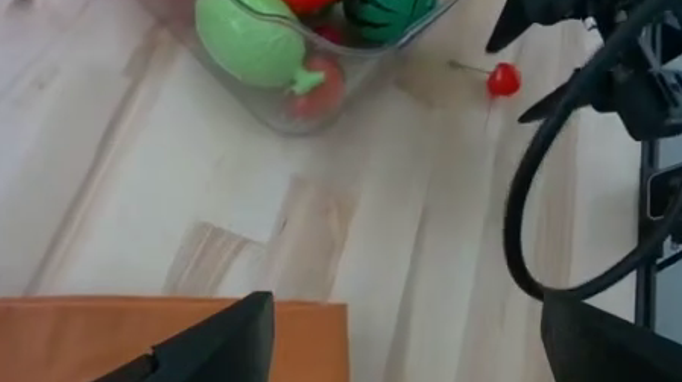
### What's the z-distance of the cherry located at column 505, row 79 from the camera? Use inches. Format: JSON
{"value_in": 14.3}

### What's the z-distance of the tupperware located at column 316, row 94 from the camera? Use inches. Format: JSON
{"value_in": 11.6}

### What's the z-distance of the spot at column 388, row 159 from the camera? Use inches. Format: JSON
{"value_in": 12.9}

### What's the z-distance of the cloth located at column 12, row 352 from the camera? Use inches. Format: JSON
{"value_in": 8.6}

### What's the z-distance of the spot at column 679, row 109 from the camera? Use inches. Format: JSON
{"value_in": 9.9}

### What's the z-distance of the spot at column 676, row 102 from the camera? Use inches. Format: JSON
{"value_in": 9.9}

